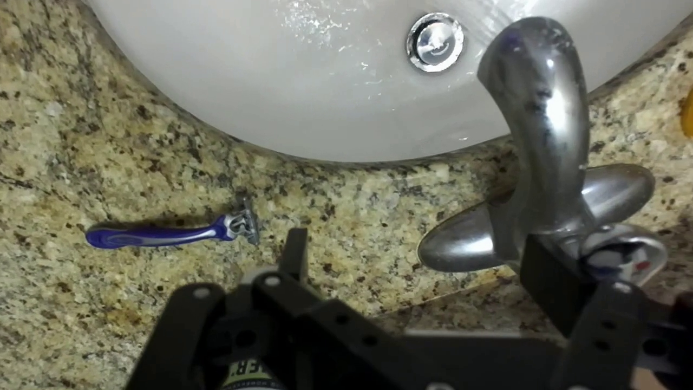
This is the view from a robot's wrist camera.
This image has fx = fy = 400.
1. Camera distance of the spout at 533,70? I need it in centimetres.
About 17.2 centimetres
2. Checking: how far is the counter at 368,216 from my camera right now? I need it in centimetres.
About 27.8 centimetres
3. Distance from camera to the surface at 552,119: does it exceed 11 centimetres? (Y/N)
Y
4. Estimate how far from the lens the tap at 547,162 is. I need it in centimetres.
About 18.8 centimetres
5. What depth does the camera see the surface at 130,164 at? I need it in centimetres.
About 26.3 centimetres
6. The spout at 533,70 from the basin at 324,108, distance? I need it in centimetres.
About 13.4 centimetres
